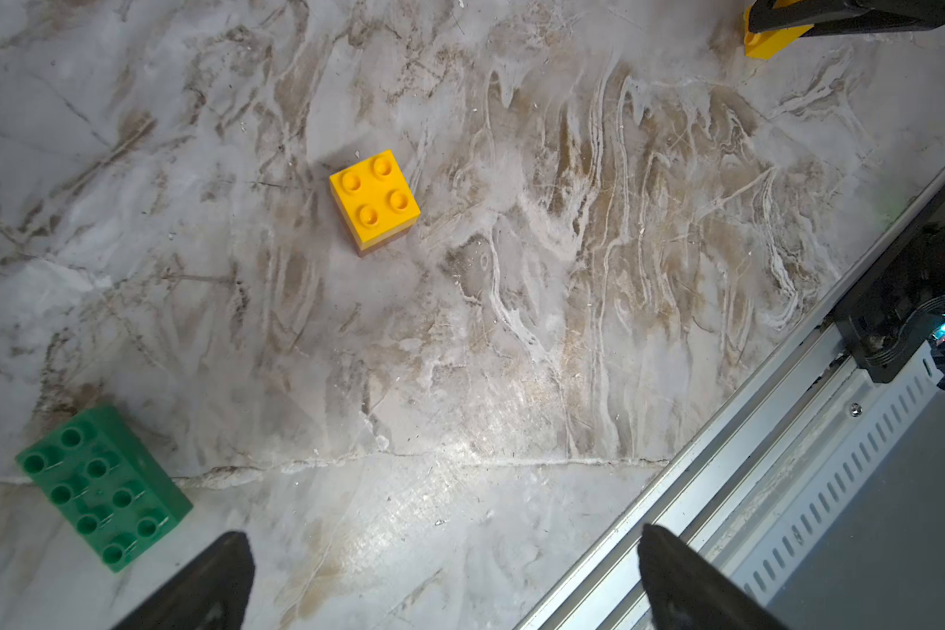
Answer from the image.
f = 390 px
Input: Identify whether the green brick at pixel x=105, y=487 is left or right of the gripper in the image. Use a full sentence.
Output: The green brick at pixel x=105, y=487 lies to the gripper's left.
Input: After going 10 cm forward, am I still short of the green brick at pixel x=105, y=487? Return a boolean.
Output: False
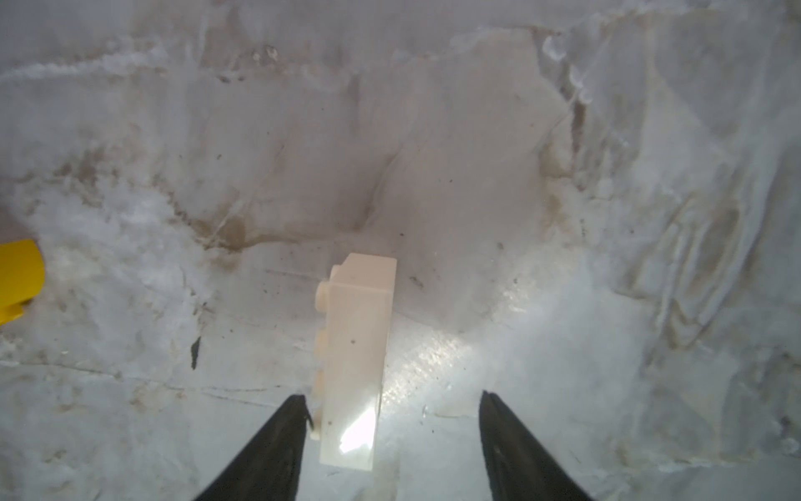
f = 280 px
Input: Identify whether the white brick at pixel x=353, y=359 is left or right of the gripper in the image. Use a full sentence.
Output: The white brick at pixel x=353, y=359 lies to the gripper's left.
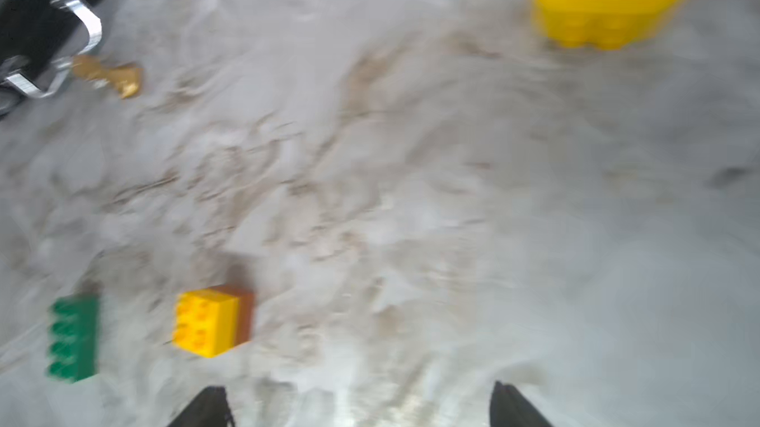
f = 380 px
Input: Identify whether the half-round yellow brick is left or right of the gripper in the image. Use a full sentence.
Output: The half-round yellow brick lies to the gripper's right.
